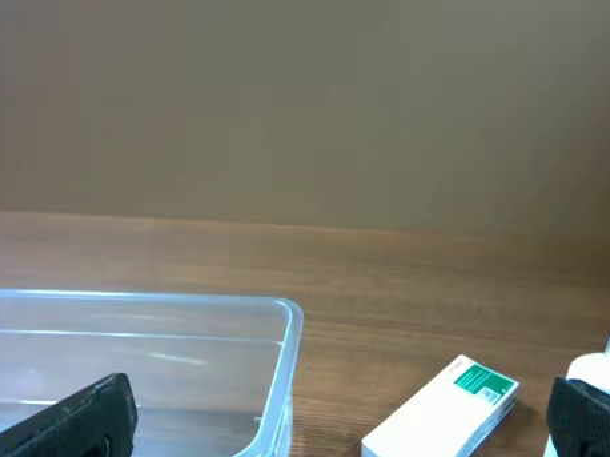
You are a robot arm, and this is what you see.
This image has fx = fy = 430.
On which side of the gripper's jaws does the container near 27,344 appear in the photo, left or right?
Left.
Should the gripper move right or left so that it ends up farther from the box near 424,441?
Left.
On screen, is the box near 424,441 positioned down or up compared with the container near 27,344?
Down.
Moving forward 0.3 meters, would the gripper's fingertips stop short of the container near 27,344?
No.
